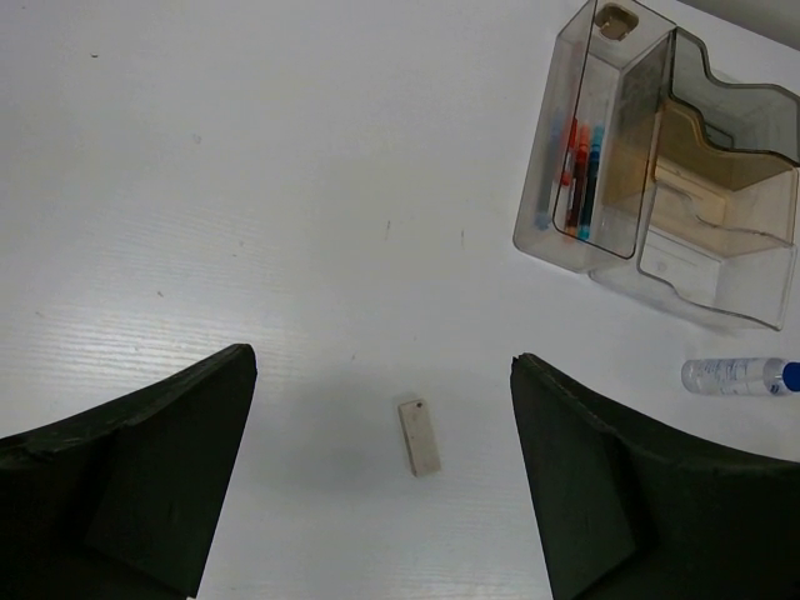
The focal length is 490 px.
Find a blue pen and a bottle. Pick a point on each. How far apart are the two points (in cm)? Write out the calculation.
Blue pen: pixel (593, 168), depth ≈ 45.1 cm
Bottle: pixel (713, 375), depth ≈ 43.0 cm
Difference in the image plane ≈ 21.3 cm
Depth difference = 45.1 − 43.0 = 2.1 cm
Straight-line distance = √(difference in the image plane² + depth difference²) = √(21.3² + 2.1²) = 21.4 cm
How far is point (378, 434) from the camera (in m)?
0.363
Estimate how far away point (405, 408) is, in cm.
36.5
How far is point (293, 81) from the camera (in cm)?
38.1
